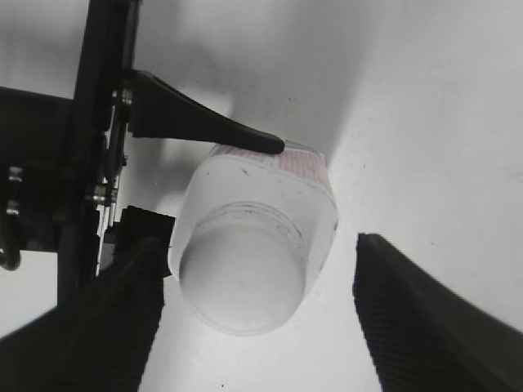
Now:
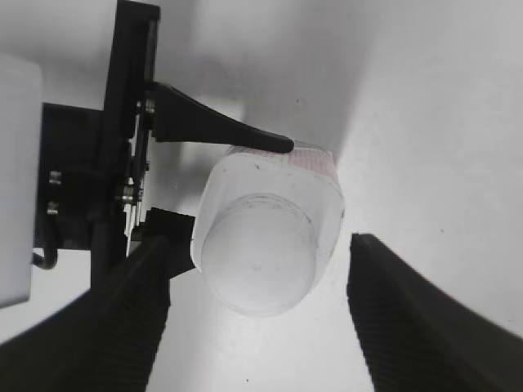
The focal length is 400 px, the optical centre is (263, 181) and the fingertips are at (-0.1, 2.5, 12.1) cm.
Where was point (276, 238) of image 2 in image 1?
[263, 255]
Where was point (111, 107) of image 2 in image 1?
[83, 97]
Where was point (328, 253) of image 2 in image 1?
[317, 268]
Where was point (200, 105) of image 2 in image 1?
[184, 98]
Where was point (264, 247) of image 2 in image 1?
[250, 264]
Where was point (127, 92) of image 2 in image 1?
[101, 80]
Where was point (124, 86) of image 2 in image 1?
[98, 73]
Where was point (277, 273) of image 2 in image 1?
[263, 294]
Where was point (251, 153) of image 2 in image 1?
[238, 155]
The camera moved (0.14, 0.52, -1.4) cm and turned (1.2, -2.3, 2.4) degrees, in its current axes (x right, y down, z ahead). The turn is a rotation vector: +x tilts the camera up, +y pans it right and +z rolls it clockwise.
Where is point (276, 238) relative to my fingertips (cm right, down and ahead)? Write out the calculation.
Match in image 1: (263, 255)
Lens distortion: small
Without the rotation = (263, 255) rotated by (-1.2, 2.3, -2.4) degrees = (282, 263)
Disparity in y = 263 - 238 = 25 px
Pixels from centre = 263 - 181 = 82 px
Depth = (focal length × move down - pixels from centre × move ahead) / disparity = (400 × 0.52 - 82 × (-1.4)) / 25 = (208 - (-114.8)) / 25 = 322.8 / 25 = 12.9 cm
Right of the camera = (x - centre x) × depth / focal length = (276 - 263) × 12.9 / 400 = 0.4 cm
Down from the camera = (y - centre y) × depth / focal length = (238 - 181) × 12.9 / 400 = 1.8 cm
From the fingertips = (right, down, depth) - fingertips = (0.4, 1.8, 12.9) - (-0.1, 2.5, 12.1) = (0.5, -0.7, 0.8) cm
If I closed now, would that point be between the fingertips? maybe
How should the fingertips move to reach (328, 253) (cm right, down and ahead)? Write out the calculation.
Match in image 1: (317, 268)
Lens distortion: small
Without the rotation = (317, 268) rotated by (-1.2, 2.3, -2.4) degrees = (338, 275)
Disparity in y = 275 - 253 = 22 px
Pixels from centre = 275 - 181 = 94 px
Depth = (focal length × move down - pixels from centre × move ahead) / disparity = (400 × 0.52 - 94 × (-1.4)) / 22 = (208 - (-131.6)) / 22 = 339.6 / 22 = 15.4 cm
Right of the camera = (x - centre x) × depth / focal length = (328 - 263) × 15.4 / 400 = 2.5 cm
Down from the camera = (y - centre y) × depth / focal length = (253 - 181) × 15.4 / 400 = 2.8 cm
From the fingertips = (right, down, depth) - fingertips = (2.5, 2.8, 15.4) - (-0.1, 2.5, 12.1) = (2.6, 0.3, 3.3) cm
If I closed now, would that point be between the fingertips? no
